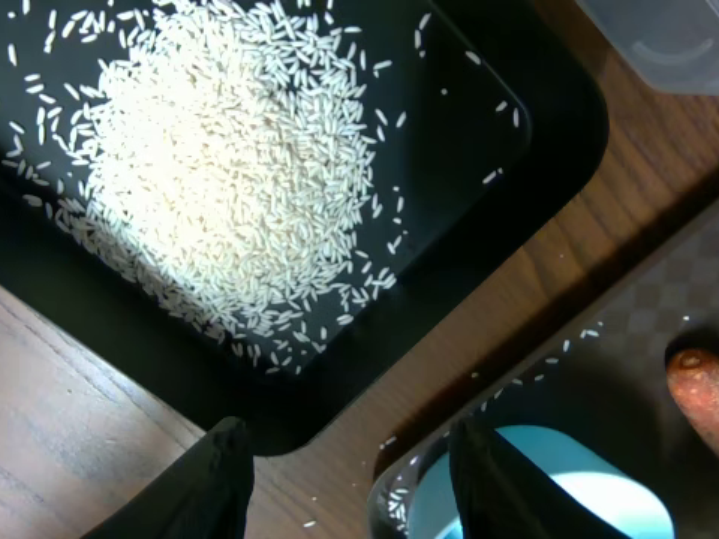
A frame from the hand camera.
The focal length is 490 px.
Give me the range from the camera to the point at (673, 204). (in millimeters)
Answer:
That's 216 mm.
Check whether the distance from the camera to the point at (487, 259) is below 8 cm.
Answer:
No
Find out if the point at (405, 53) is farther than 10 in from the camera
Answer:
No
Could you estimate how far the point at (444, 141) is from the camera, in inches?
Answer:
Close to 7.8 in.
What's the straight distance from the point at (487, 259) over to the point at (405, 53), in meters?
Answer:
I'd say 0.085 m.
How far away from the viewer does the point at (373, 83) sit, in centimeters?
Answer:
I'd say 19.0 cm.
